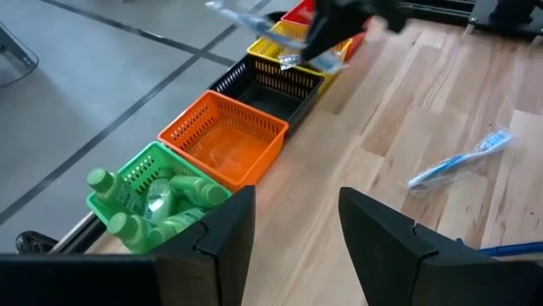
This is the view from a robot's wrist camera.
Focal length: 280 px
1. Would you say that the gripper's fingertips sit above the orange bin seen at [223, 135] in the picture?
no
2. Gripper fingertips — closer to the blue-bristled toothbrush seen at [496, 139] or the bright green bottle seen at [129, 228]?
bright green bottle
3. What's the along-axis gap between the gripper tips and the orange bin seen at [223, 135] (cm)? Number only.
33.0
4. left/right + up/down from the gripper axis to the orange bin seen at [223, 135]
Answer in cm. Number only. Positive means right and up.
(-9.1, -6.5)
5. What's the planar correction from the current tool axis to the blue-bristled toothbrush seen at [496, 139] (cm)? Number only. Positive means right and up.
(29.2, -5.0)
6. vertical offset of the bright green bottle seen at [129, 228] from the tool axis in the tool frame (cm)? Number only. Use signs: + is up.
-9.9
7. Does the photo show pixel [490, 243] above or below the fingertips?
below
